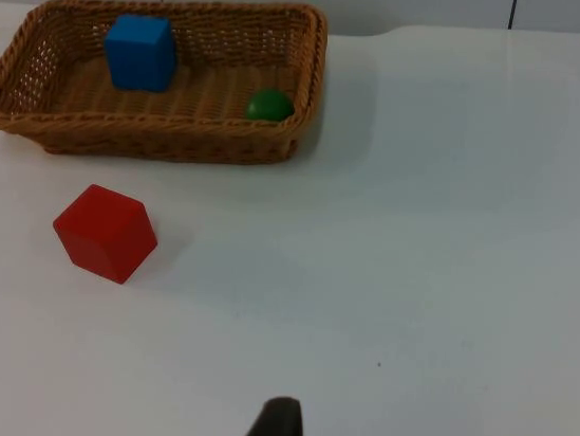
Q1. Not the length, the width: how wide is the red cube at (105,231) (cm)? Round it.
A1. 7

Q2. check: width of the blue cube at (139,42) < 10 cm?
A2. yes

Q3. Pick the farther one: the red cube at (105,231) or the blue cube at (139,42).
A3. blue cube

